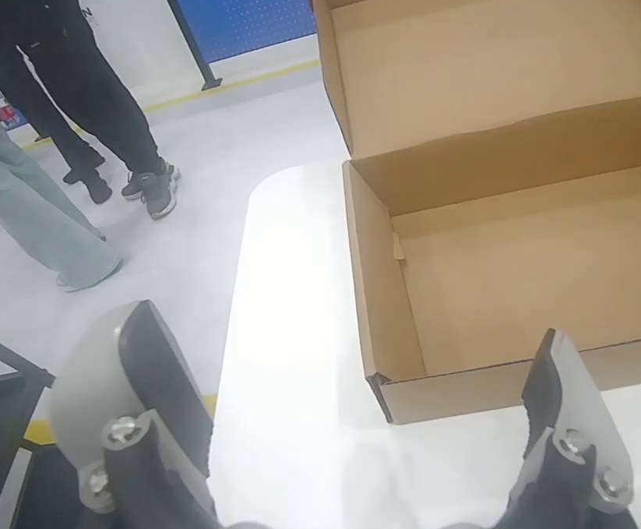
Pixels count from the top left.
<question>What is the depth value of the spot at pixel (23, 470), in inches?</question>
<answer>42.9</answer>
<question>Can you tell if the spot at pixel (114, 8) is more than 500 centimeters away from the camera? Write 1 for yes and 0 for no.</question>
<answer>0</answer>
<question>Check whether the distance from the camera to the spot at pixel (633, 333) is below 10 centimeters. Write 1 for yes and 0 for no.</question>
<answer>0</answer>
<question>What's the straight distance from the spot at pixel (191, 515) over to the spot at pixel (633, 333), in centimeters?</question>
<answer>28.7</answer>
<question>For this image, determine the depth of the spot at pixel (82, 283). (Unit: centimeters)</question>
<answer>162.9</answer>
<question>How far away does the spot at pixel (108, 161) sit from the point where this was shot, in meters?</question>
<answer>2.452</answer>
